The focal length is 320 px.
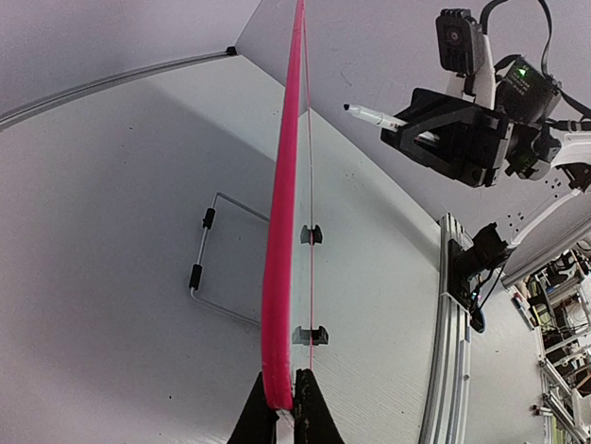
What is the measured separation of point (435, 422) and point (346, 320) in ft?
0.72

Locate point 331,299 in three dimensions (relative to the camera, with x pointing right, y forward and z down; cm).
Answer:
(5.1, 43.6, 10.8)

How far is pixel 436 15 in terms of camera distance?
0.57 m

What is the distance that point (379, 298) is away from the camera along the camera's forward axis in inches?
19.51

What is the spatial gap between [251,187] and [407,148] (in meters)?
0.30

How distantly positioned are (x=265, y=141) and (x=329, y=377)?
411 millimetres

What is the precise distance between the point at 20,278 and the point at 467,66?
43.6 cm

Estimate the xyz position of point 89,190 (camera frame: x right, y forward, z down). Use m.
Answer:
(-0.240, 0.321, -0.036)

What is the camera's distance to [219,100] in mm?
574

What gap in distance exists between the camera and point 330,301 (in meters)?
0.43

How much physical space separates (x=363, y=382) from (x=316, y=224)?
0.25 metres

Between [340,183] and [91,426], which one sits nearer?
[91,426]

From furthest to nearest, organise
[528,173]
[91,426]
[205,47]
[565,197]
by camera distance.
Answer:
[205,47], [565,197], [528,173], [91,426]

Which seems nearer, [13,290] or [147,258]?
[13,290]

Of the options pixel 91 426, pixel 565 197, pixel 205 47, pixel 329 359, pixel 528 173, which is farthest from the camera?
pixel 205 47

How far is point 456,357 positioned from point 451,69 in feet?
1.61

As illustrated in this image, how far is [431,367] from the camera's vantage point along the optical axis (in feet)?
1.53

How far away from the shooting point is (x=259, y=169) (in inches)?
20.28

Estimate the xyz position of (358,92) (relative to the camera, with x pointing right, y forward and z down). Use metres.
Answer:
(0.156, 0.740, -0.320)

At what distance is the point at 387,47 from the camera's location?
0.66 meters

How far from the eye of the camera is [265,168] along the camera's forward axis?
0.53 meters

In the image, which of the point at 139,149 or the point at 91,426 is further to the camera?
the point at 139,149

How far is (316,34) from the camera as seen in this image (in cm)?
69.5
